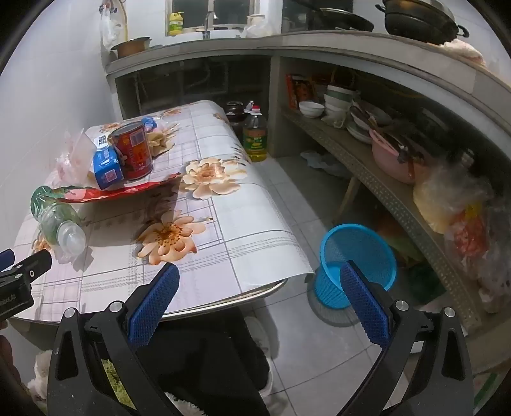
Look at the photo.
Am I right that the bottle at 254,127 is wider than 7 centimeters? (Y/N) Y
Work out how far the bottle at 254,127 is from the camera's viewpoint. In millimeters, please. Looks like 1098 millimeters.
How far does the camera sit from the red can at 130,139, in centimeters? Depth: 28.5 centimeters.
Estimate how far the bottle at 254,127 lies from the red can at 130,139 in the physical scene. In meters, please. Around 0.914 meters.
